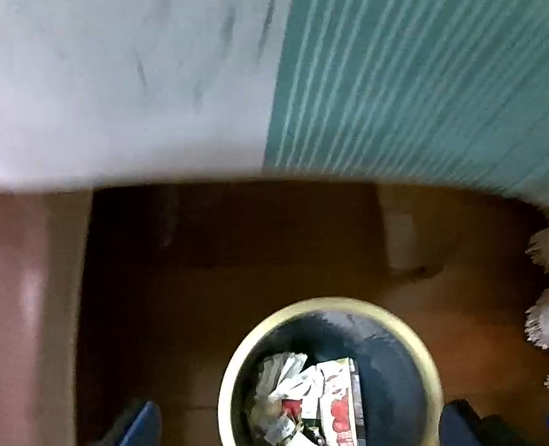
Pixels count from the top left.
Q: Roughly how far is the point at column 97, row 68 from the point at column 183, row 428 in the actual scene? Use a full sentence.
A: The Euclidean distance from the point at column 97, row 68 to the point at column 183, row 428 measures 56.9 cm.
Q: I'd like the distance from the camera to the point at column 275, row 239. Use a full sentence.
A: From the lens, the point at column 275, row 239 is about 66.2 cm away.
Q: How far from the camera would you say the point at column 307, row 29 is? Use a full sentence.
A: Relative to the camera, the point at column 307, row 29 sits at a depth of 9.5 cm.
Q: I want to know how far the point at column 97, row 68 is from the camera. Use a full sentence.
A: The point at column 97, row 68 appears at a camera distance of 10.2 cm.
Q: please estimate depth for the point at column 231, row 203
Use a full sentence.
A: In this image, the depth of the point at column 231, row 203 is roughly 68.1 cm.
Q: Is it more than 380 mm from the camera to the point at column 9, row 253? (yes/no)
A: No
